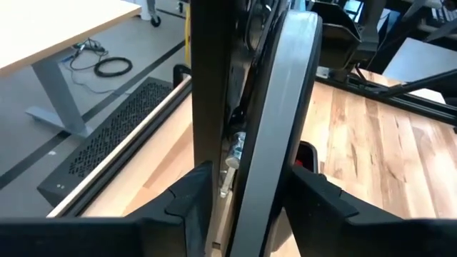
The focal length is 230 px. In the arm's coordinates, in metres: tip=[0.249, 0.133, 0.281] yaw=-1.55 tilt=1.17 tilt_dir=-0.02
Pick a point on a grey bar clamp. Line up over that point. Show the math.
Grey bar clamp: at (275, 122)
Going straight down, the gripper lands at: (251, 171)
Gap right in the image: about 0.001 m
Gap up in the image: about -0.009 m, ignoring height (the point only appears above the landing spot because of the viewpoint)
Image right, in the arm's axes = (cos(yaw), sin(yaw)) = (cos(-1.55), sin(-1.55)) = (0.021, -1.000)
Image up, in the arm's axes = (-sin(yaw), cos(yaw)) = (1.000, 0.021)
Move = gap right * image right + gap up * image up = 0.001 * (0.021, -1.000) + (-0.009) * (1.000, 0.021) = (-0.009, -0.001) m
New position = tip + move = (0.249, 0.133) + (-0.009, -0.001) = (0.240, 0.132) m
Distance to move = sqrt((-0.009)^2 + (-0.001)^2) = 0.009 m
Lined up to begin with (within 0.02 m)? 0.009 < 0.02, so yes
